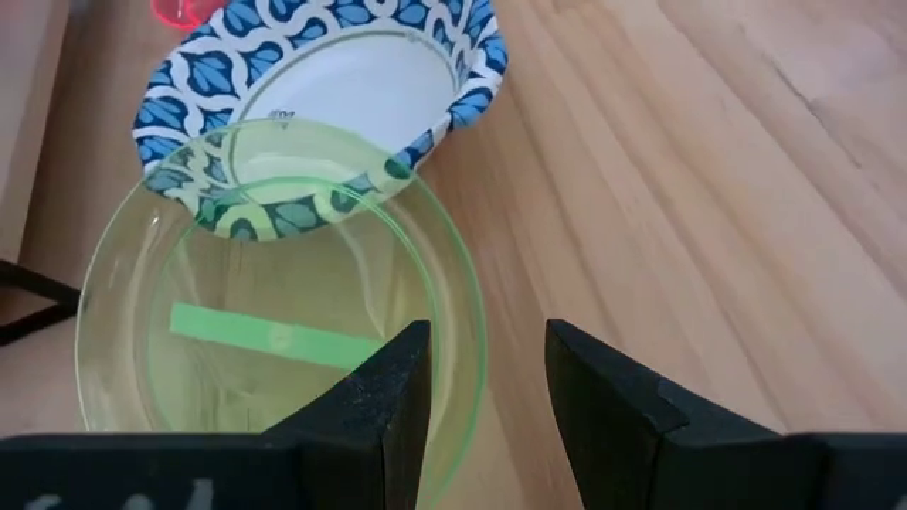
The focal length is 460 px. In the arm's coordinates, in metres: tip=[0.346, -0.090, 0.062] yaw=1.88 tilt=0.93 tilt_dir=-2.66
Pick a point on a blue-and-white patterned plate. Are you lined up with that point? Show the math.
Blue-and-white patterned plate: at (383, 68)
Going straight down, the gripper lands at: (518, 404)
Error right in the image ≈ -0.062 m
Error up in the image ≈ 0.189 m
Image right, in the arm's axes = (cos(yaw), sin(yaw)) = (cos(1.88), sin(1.88)) = (-0.304, 0.953)
Image up, in the arm's axes = (-sin(yaw), cos(yaw)) = (-0.953, -0.304)
Move = error right × image right + error up × image up = -0.062 × (-0.304, 0.953) + 0.189 × (-0.953, -0.304) = (-0.161, -0.117) m
Goal = tip + move = (0.346, -0.090) + (-0.161, -0.117) = (0.185, -0.207) m
Length of the move = √((-0.161)² + (-0.117)²) = 0.199 m
Lined up (within 0.02 m)? 0.199 ≥ 0.02, so no
